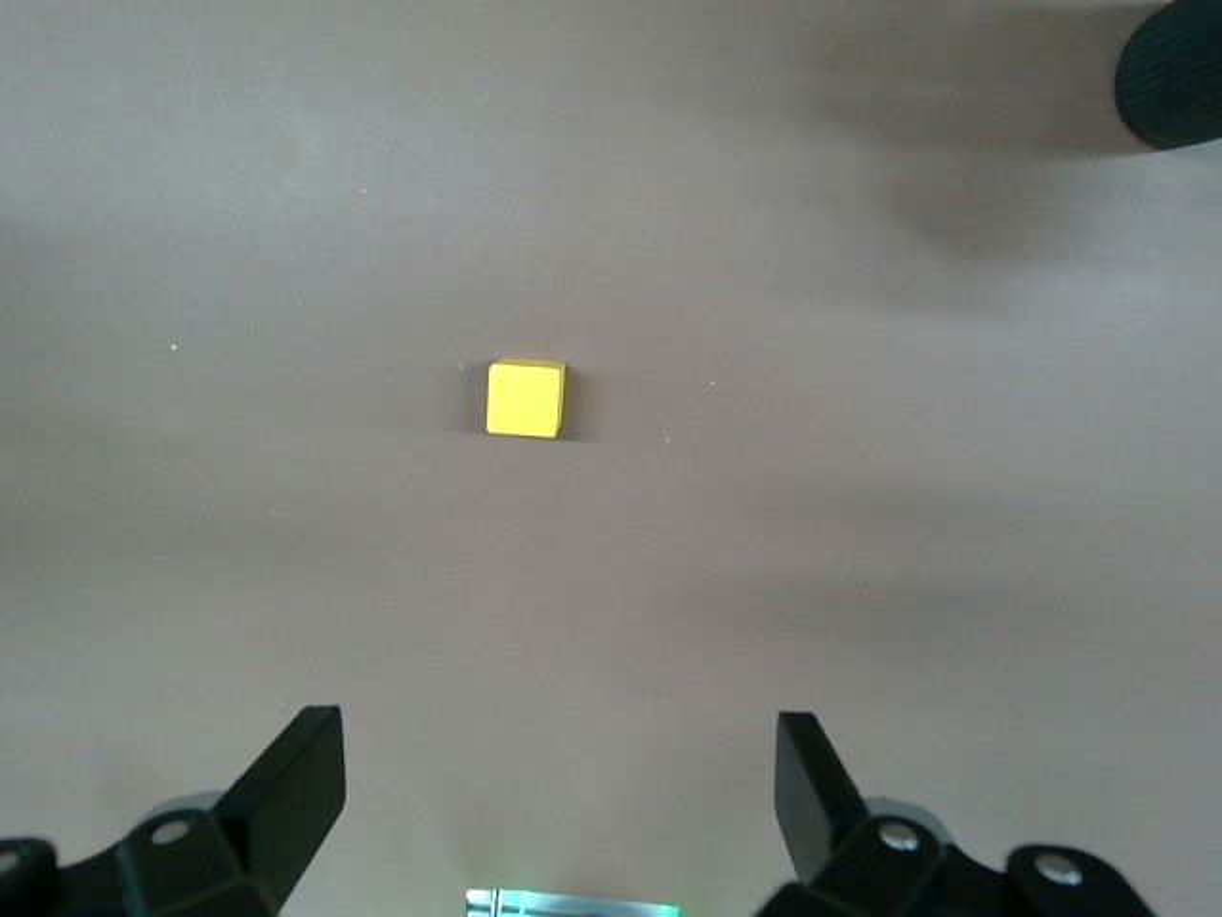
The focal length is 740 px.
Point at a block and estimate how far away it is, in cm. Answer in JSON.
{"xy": [524, 386], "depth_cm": 51.6}
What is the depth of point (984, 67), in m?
0.512
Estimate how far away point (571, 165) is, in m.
0.531
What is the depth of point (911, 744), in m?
0.634
